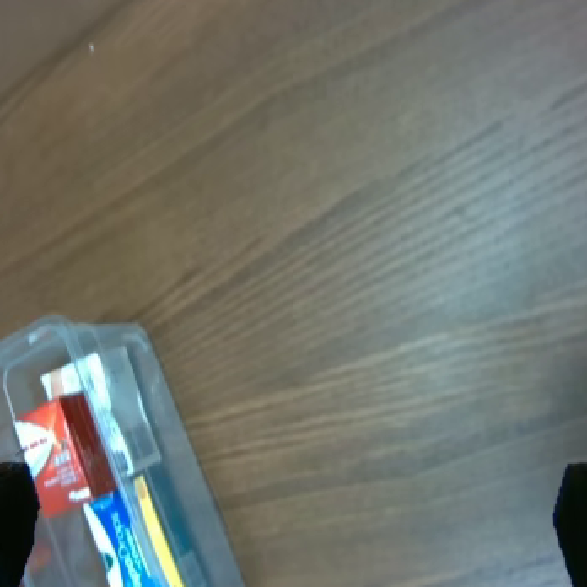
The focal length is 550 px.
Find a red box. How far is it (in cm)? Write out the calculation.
Pixel: (54, 429)
Opposite edges: (47, 403), (81, 503)
Size in the image = sqrt((81 - 47)^2 + (503 - 403)^2) = 106 px
Physical size: about 8.8 cm
Distance from the camera = focal length * physical size / size in the image = 550 * 8.8 / 106 = 45.7 cm
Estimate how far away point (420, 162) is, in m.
0.390
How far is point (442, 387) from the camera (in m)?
0.388
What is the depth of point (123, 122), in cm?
50.3
